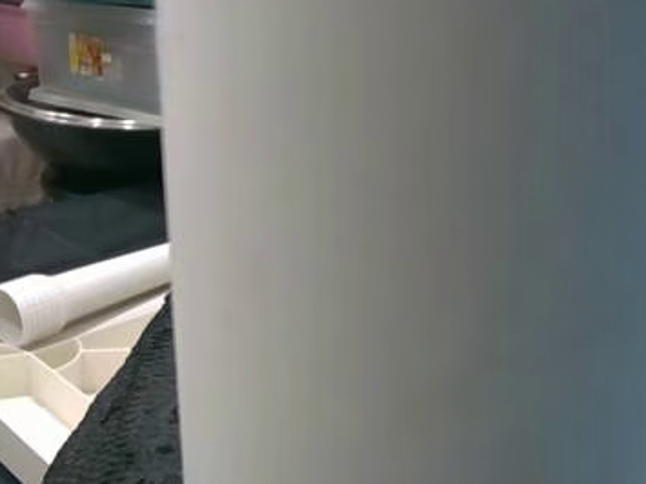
**What's the spatial distance between the spot at pixel (339,252) and the spot at pixel (628,412), in mm? Tell me briefly.**
About 25 mm.

**Where along the depth axis is the spot at pixel (528,435), counting from the camera, in mm? Tell me briefly.**
Looks like 54 mm.

**How far are the spot at pixel (512,66) and the spot at pixel (439,361) from each other, in mm? Tell me briefly.**
About 20 mm, straight-line.

**Estimate the real-world distance between the spot at pixel (603,93) and the spot at pixel (119,395). (in mm) Tell me briefly.**
Roughly 51 mm in a straight line.

**Estimate how far from the lens the spot at pixel (603,93) is. (in mm) Tell me briefly.**
45 mm or so.

**depth of the spot at pixel (628,412)
(in mm) Tell me briefly.**
Its depth is about 55 mm.

